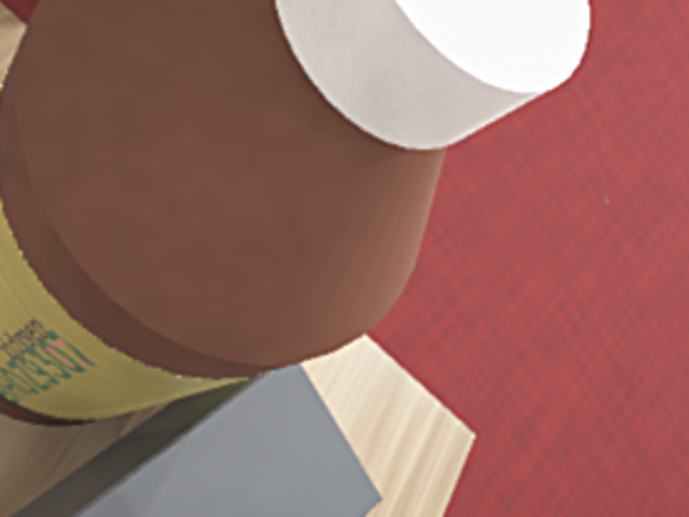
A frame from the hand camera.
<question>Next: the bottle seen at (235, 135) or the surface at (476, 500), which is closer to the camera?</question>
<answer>The bottle seen at (235, 135).</answer>
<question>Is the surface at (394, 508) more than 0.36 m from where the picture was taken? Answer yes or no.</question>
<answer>No.</answer>
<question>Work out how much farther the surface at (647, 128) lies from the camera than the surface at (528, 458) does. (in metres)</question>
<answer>0.111 m.</answer>
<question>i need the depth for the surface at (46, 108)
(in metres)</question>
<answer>0.084 m.</answer>
